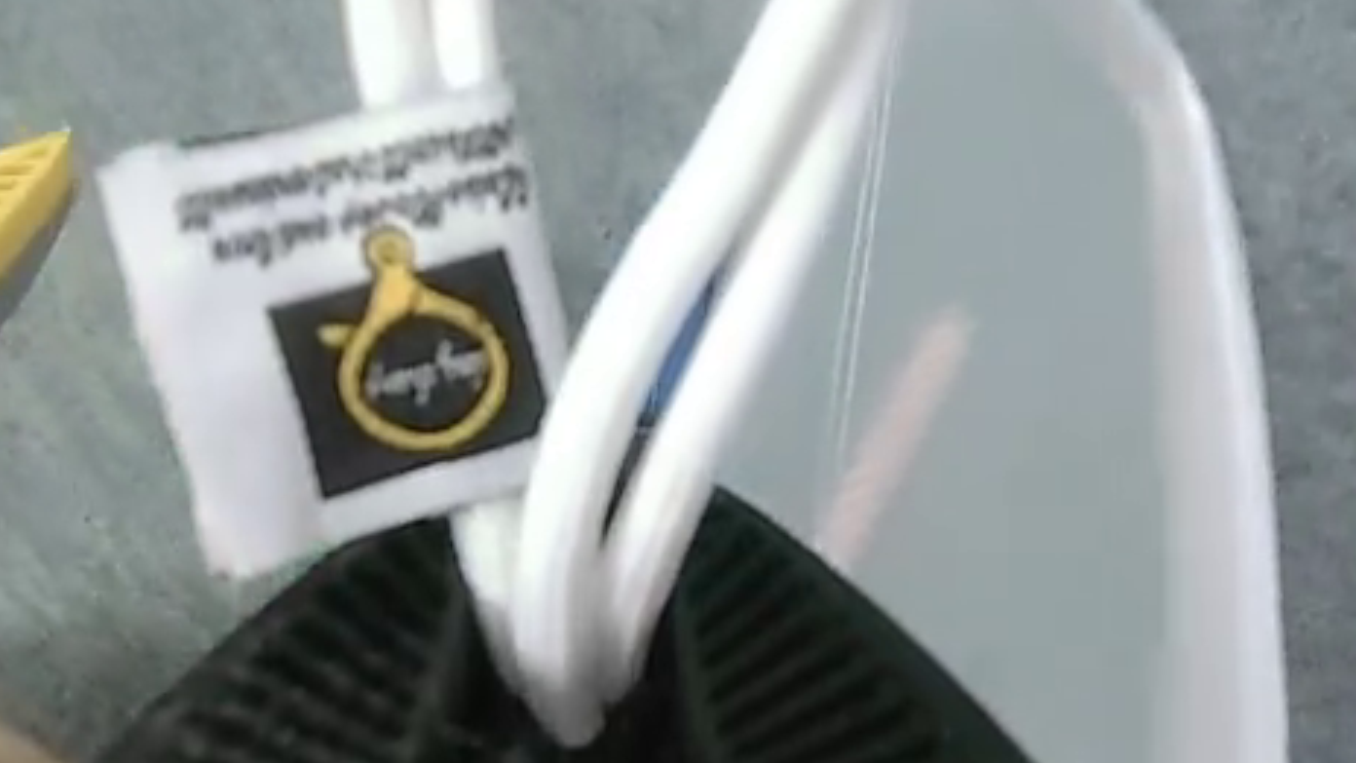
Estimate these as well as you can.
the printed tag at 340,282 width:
1.2 in
